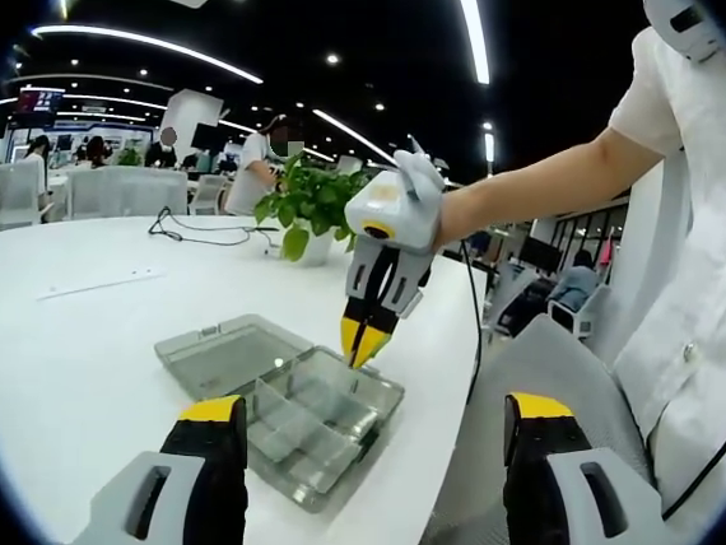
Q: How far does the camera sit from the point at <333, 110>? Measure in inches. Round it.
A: 174 in
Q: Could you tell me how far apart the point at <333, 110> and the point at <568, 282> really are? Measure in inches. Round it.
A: 186 in
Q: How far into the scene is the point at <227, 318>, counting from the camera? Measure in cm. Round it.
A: 38 cm
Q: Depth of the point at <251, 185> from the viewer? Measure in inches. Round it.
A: 61 in
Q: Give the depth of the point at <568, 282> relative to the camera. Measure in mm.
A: 1830 mm
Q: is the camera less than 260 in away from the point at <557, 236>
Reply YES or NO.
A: YES
